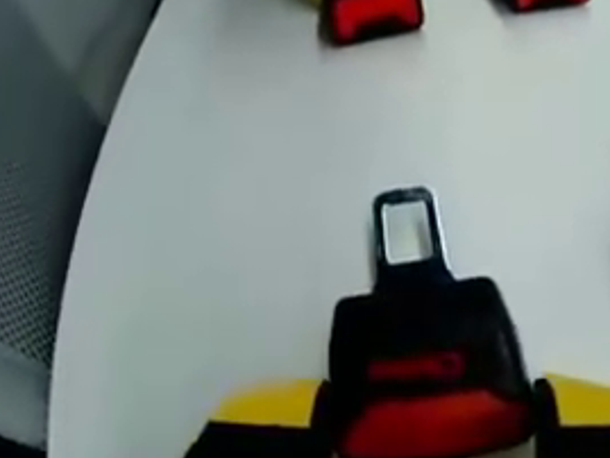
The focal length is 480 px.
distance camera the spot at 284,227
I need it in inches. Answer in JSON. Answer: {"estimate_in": 7.1}
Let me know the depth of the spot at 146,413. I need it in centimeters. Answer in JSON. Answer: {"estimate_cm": 15.2}
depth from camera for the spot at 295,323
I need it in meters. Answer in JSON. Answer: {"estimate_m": 0.156}
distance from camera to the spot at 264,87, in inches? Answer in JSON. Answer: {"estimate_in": 9.4}
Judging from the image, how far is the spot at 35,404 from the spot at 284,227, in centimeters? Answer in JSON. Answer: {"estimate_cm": 13.3}
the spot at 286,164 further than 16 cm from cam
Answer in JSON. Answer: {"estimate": true}
